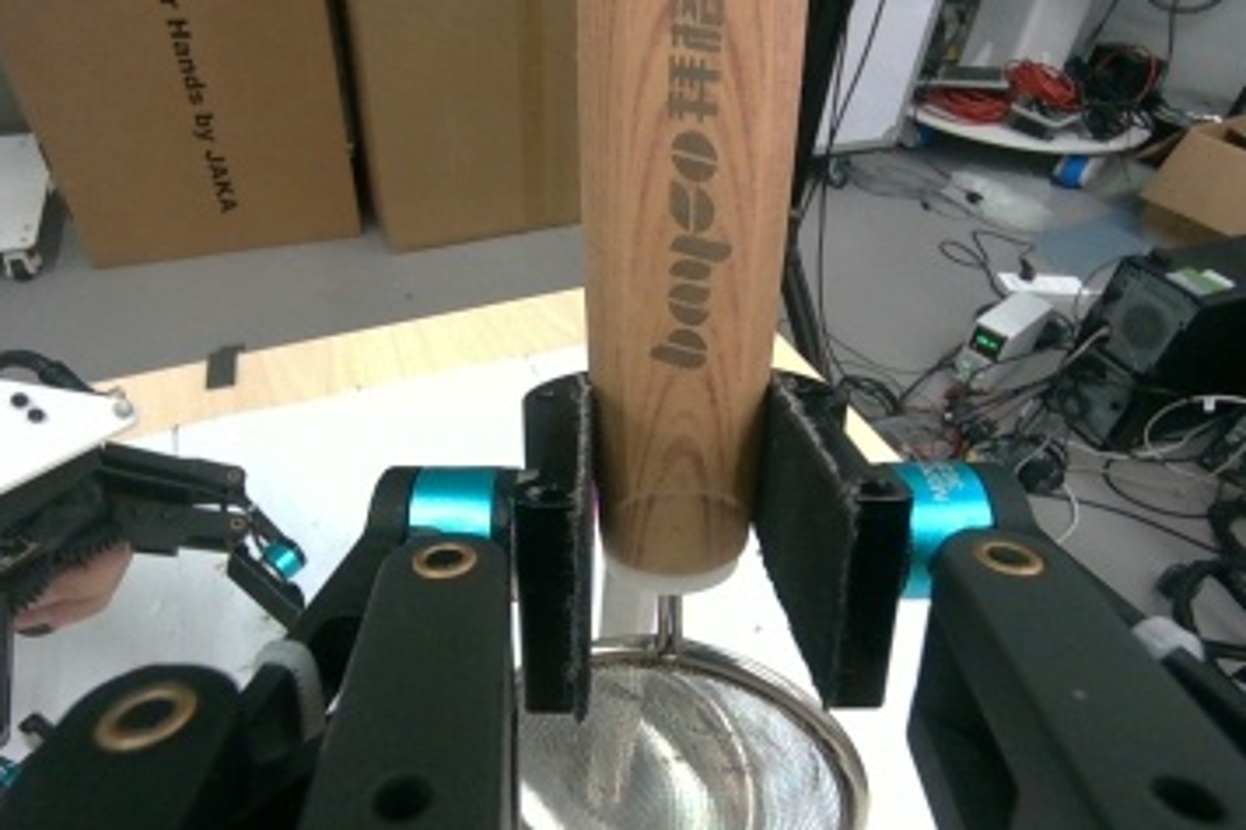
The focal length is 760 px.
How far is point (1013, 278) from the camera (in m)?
2.054
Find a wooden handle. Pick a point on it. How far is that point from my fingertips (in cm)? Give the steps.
Where the fingertips would meet: pixel (657, 453), depth ≈ 11.2 cm
Wooden handle: pixel (687, 50), depth ≈ 8.1 cm
Ahead = object depth - fingertip depth = 8.1 - 11.2 = -3.1 cm
Right of the fingertips ≈ 0.1 cm
Down from the fingertips ≈ -4.5 cm
Distance = √(ahead² + right² + down²) = √((-3.1)² + 0.1² + (-4.5)²) = 5.5 cm
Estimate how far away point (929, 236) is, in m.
2.259
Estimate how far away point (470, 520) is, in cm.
8.0
